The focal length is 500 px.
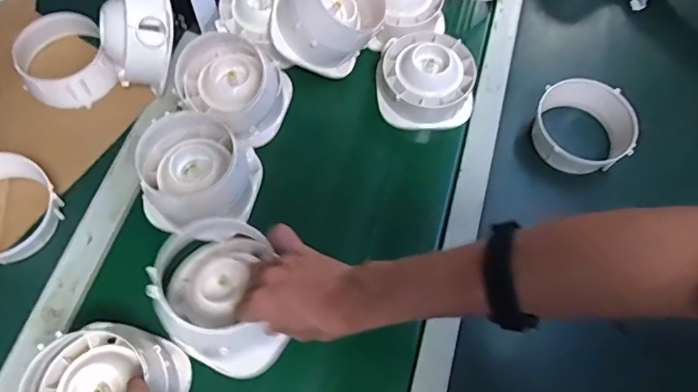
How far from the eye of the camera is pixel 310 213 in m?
0.74

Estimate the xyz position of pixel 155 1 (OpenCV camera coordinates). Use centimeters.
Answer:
(-23.3, -23.4, 60.3)

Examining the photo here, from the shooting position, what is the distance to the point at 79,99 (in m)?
0.67

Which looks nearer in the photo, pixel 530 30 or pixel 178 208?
pixel 178 208

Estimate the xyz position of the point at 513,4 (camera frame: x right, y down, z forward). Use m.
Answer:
(0.263, -0.307, 0.801)

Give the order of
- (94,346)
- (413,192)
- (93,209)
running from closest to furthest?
(94,346), (93,209), (413,192)

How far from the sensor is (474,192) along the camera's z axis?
2.148ft

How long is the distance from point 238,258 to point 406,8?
1.486ft

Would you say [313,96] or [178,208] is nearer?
[178,208]

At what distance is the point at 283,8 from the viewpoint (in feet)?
2.24

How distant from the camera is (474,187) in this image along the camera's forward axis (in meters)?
0.66

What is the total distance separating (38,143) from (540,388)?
0.68 m

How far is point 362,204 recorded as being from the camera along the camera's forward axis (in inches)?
28.89

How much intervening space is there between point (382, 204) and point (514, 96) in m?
0.25

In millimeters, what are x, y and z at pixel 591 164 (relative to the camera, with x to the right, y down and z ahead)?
(310, -40, 640)

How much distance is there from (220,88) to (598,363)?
0.57 m

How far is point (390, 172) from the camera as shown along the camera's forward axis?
0.73 meters

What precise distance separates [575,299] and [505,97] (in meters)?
0.45

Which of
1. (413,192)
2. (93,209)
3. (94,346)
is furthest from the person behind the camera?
(413,192)

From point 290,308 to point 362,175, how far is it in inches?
13.12

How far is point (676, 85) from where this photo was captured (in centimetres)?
76.0

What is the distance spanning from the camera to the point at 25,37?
0.65 meters
